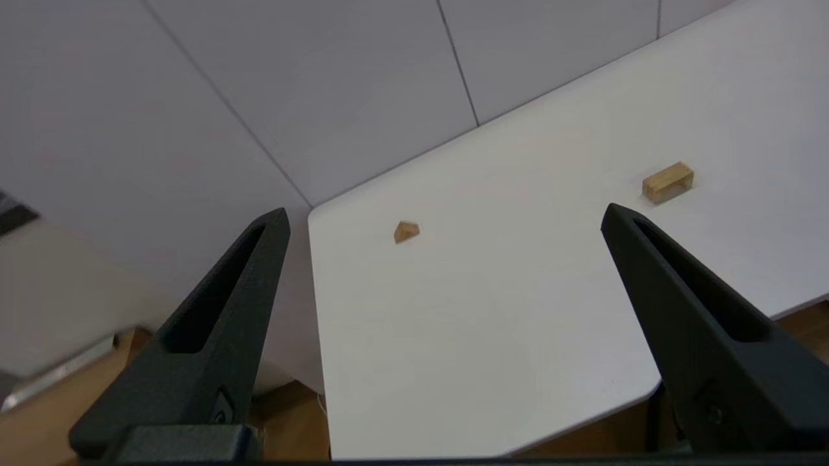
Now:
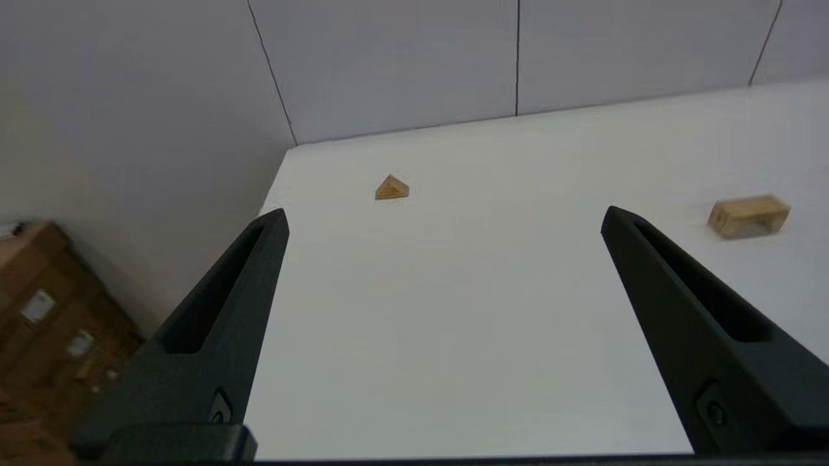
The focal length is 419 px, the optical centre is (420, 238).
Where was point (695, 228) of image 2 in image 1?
[635, 200]
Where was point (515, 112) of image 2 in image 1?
[477, 123]
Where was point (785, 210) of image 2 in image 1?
[691, 172]
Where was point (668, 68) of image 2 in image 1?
[588, 48]
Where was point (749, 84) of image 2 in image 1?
[656, 38]
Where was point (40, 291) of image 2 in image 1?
hidden
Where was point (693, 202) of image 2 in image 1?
[630, 176]
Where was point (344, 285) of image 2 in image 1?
[401, 323]
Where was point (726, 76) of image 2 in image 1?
[638, 37]
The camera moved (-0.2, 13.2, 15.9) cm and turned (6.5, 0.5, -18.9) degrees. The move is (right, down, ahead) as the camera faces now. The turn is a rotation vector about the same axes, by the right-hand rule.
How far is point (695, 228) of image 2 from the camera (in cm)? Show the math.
Match in image 1: (635, 200)
Lens distortion: small
Without the rotation = (635, 200) rotated by (-6.5, -0.5, 18.9) degrees = (625, 318)
Shift in y = 318 - 228 = 90 px
Pixels from centre = 318 - 238 = 80 px
Depth = (focal length * move down - pixels from centre * move ahead) / shift = (419 * 13.2 - 80 * 15.9) / 90 = (5530.8 - 1272) / 90 = 4258.8 / 90 = 47.3 cm
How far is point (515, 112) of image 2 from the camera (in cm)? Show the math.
Match in image 1: (477, 123)
Lens distortion: small
Without the rotation = (477, 123) rotated by (-6.5, -0.5, 18.9) degrees = (498, 195)
Shift in y = 195 - 112 = 83 px
Pixels from centre = 195 - 238 = -43 px
Depth = (focal length * move down - pixels from centre * move ahead) / shift = (419 * 13.2 - (-43) * 15.9) / 83 = (5530.8 - (-683.7)) / 83 = 6214.5 / 83 = 74.9 cm
